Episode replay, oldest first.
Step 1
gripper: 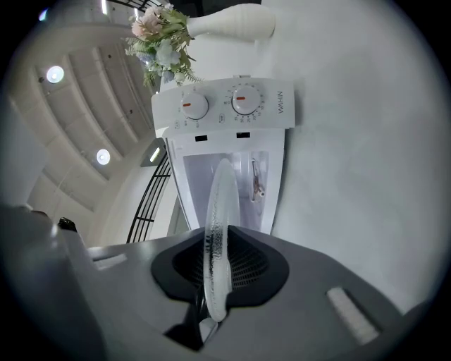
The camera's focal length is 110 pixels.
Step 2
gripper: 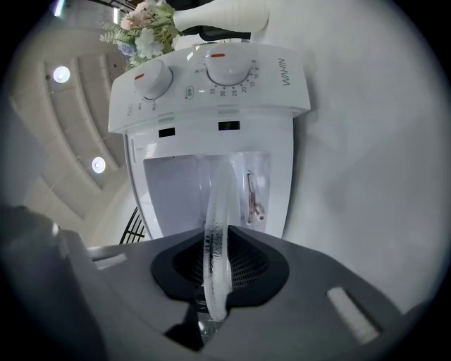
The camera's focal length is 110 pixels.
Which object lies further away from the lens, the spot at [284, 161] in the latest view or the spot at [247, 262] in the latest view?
spot at [284, 161] in the latest view
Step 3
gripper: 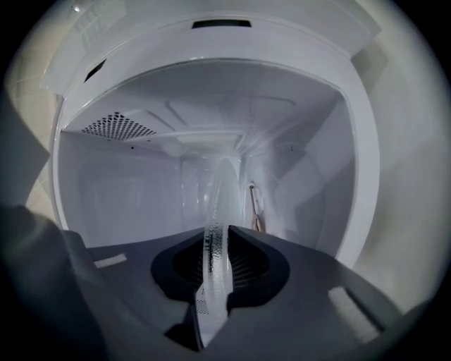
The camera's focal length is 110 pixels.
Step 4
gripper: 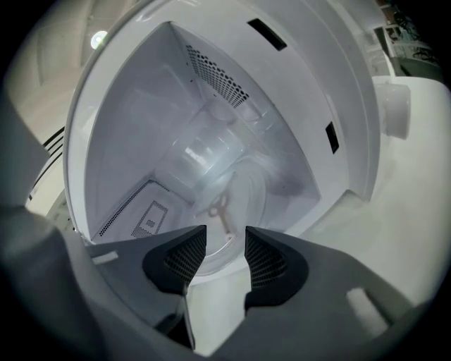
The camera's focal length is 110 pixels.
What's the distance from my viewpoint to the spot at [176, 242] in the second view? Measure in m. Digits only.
0.07
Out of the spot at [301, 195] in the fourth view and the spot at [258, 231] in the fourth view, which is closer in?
spot at [258, 231] in the fourth view
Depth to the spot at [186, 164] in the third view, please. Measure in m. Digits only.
0.30
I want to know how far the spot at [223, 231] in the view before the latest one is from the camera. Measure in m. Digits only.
0.10
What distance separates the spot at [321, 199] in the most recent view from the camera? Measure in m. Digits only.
0.09
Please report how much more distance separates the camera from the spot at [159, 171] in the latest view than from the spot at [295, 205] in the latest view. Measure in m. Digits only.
0.22
